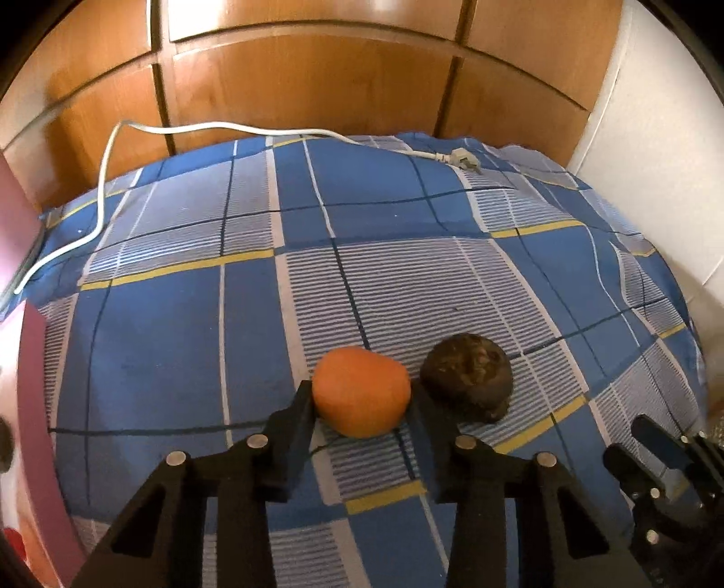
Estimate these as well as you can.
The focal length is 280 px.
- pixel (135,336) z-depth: 12.5 centimeters
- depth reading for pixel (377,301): 16.2 centimeters
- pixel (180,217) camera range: 18.6 centimeters
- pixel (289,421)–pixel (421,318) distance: 10.0 centimeters
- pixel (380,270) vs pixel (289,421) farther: pixel (380,270)
